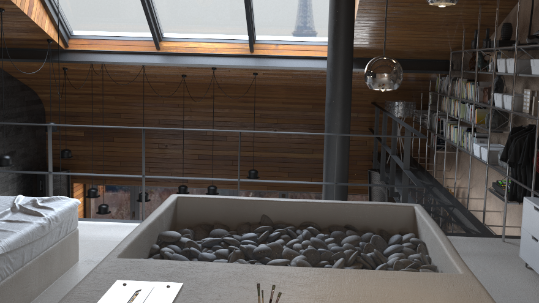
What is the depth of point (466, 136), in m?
6.598
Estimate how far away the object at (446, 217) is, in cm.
734.7
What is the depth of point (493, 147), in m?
5.774
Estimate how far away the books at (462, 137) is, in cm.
657.7
